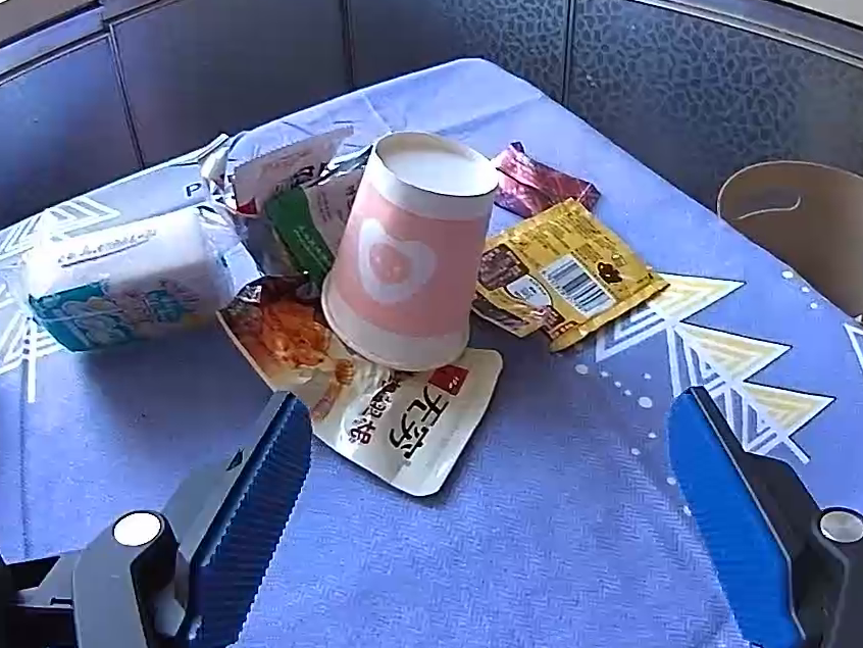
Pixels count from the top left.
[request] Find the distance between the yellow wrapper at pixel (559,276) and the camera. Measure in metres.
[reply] About 0.322 m.
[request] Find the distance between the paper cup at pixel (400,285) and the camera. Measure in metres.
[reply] About 0.247 m.
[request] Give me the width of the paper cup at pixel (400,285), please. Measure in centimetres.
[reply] Probably around 5.6 cm.
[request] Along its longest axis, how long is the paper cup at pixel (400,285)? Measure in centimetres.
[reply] close to 9.8 cm
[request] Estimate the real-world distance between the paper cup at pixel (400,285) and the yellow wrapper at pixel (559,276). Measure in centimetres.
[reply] Just about 10.4 cm.
